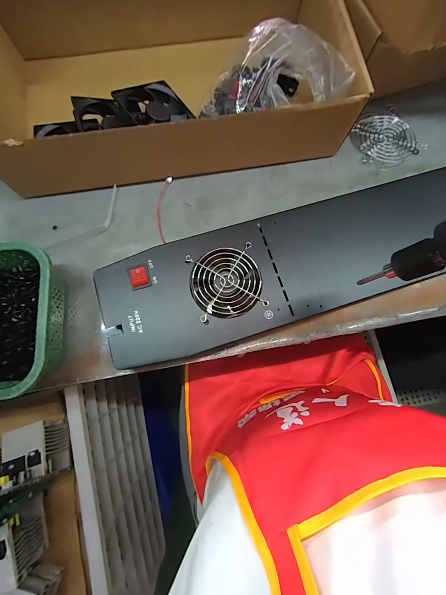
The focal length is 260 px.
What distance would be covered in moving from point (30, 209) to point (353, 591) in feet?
1.706

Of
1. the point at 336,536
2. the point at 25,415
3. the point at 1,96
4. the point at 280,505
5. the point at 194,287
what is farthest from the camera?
the point at 25,415

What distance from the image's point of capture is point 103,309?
1.070 feet

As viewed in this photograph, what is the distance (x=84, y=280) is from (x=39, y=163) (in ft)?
0.501

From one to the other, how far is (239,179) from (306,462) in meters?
0.372

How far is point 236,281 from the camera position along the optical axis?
34.0cm

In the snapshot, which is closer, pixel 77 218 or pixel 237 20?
pixel 77 218

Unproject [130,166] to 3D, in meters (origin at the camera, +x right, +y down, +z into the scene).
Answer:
(-0.131, -0.185, 0.370)

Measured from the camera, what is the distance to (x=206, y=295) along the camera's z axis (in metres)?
0.334

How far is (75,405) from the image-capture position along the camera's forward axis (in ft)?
1.326

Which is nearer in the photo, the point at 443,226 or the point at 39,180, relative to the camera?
the point at 443,226

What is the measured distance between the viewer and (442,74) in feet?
1.386

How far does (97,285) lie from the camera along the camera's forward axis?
331mm

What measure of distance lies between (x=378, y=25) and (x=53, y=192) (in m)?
0.501

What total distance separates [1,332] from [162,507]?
61.8cm

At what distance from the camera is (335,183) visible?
411 millimetres

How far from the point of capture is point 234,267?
1.122 ft

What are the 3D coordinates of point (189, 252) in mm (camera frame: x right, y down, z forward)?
(-45, -60, 346)

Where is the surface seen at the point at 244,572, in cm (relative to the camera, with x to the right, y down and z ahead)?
(1.5, 19.1, 18.1)

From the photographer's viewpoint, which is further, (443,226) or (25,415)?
(25,415)

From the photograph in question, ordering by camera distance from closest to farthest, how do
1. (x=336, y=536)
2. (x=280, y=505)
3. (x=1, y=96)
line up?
(x=336, y=536)
(x=280, y=505)
(x=1, y=96)

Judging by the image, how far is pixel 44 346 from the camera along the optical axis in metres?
0.275

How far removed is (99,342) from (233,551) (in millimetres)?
270
